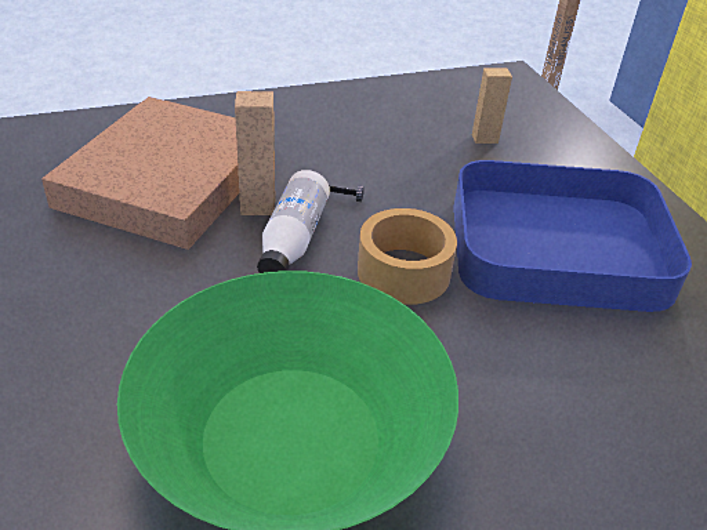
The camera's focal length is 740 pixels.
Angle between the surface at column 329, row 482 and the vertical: 90°
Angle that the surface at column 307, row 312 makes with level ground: 51°
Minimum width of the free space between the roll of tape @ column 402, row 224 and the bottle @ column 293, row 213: 5.4 cm
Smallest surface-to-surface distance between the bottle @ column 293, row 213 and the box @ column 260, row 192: 0.8 cm
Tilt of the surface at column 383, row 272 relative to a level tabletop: 90°
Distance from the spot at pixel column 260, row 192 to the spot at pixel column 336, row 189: 9.7 cm
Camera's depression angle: 40°
